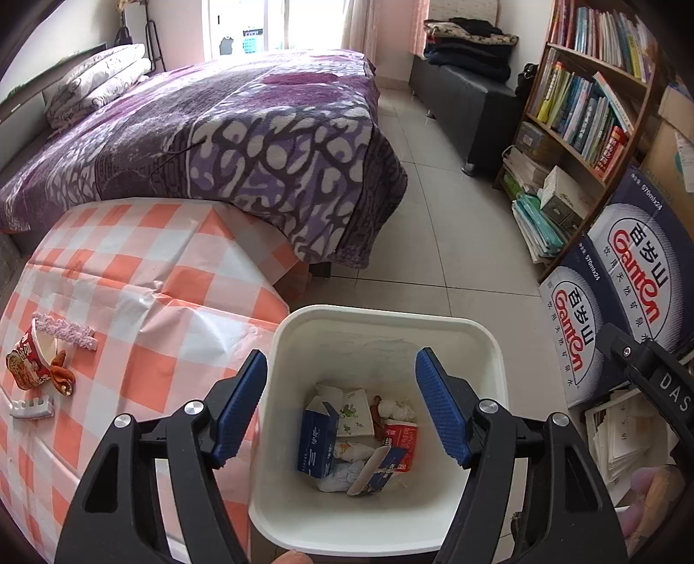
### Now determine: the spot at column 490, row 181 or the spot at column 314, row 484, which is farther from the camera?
the spot at column 490, row 181

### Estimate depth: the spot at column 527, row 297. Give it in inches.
roughly 24.1 inches

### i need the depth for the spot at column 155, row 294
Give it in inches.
roughly 9.5 inches

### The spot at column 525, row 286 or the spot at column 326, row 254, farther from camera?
the spot at column 525, row 286

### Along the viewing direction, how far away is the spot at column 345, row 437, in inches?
roughly 15.1 inches

